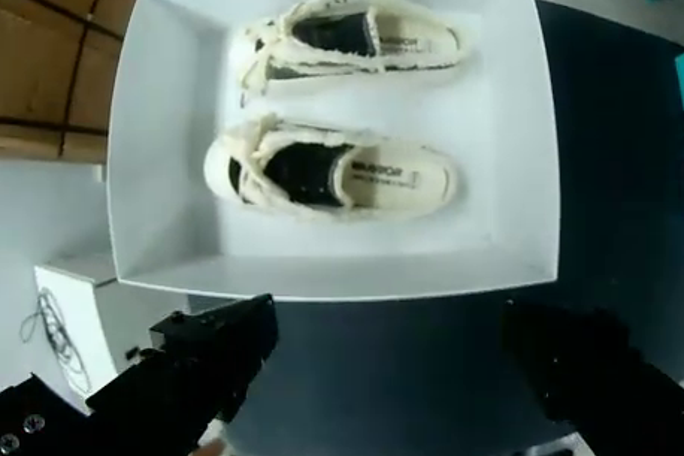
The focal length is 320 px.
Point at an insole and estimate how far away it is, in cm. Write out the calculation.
Position in the image: (390, 178)
Edge pixels: (396, 208), (401, 148)
Size in pixels = √((401 - 396)² + (208 - 148)²) = 60 px
Real size ≈ 6.0 cm
Depth = focal length · real size / size in pixels = 320 · 6.0 / 60 = 32.0 cm
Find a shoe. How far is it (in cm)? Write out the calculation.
Position in the image: (305, 171)
Edge pixels: (322, 217), (338, 130)
Size in pixels = √((338 - 322)² + (217 - 130)²) = 88 px
Real size ≈ 7.6 cm
Depth = focal length · real size / size in pixels = 320 · 7.6 / 88 = 27.6 cm
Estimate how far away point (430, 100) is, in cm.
34.2
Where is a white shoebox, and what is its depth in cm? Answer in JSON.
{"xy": [181, 241], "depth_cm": 31.8}
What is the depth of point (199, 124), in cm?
34.1
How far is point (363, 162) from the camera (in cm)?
32.0
